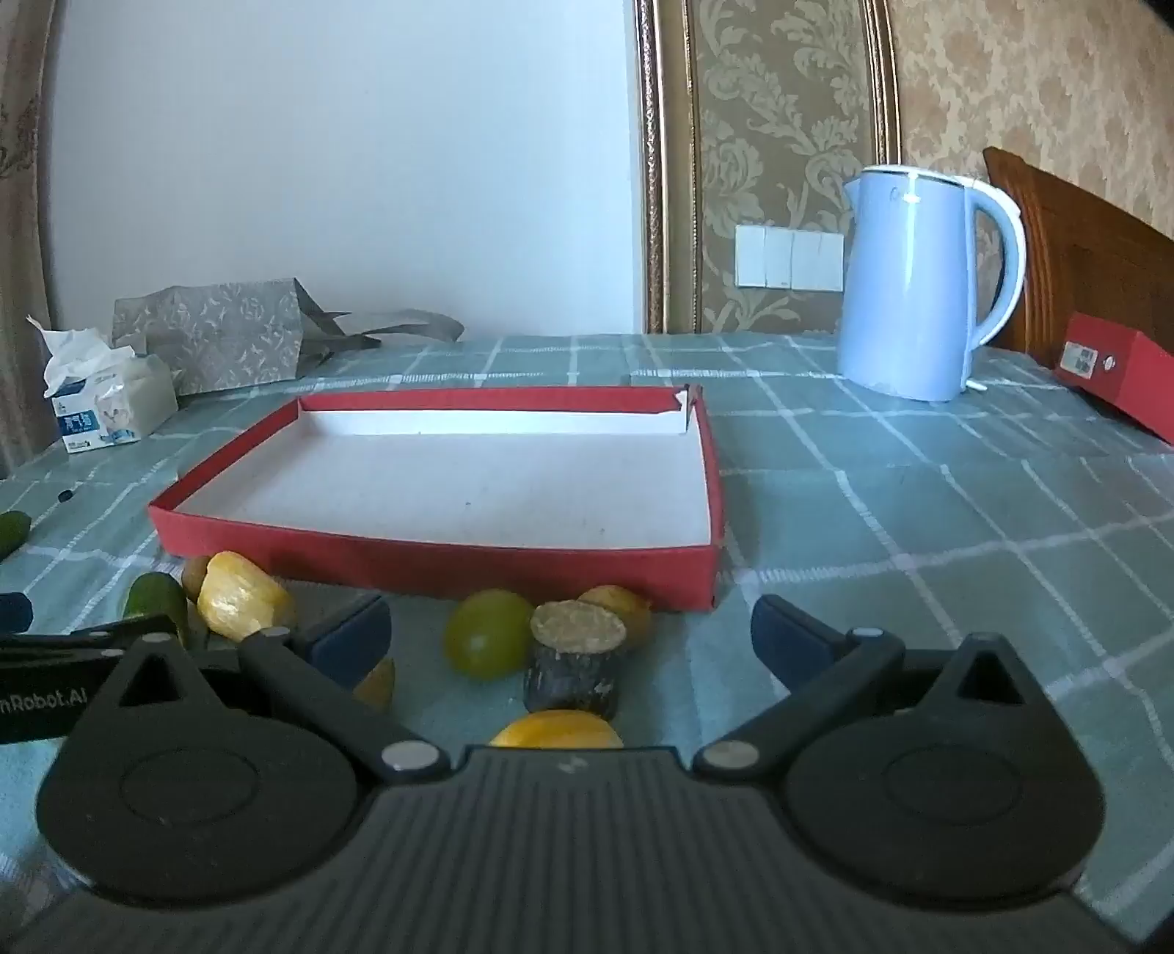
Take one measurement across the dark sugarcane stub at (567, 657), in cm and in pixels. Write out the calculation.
Physical size ≈ 3.0 cm
Edge pixels: (531, 653), (621, 664)
Size in pixels = √((621 - 531)² + (664 - 653)²) = 91 px
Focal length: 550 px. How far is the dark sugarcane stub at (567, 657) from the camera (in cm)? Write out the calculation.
Depth = focal length × physical size / size in pixels = 550 × 3.0 / 91 = 18.1 cm
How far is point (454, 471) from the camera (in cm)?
35.3
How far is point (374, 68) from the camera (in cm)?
65.4
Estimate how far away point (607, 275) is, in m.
0.812
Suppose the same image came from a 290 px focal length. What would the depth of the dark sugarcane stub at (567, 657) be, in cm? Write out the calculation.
Depth = focal length × physical size / size in pixels = 290 × 3.0 / 91 = 9.6 cm
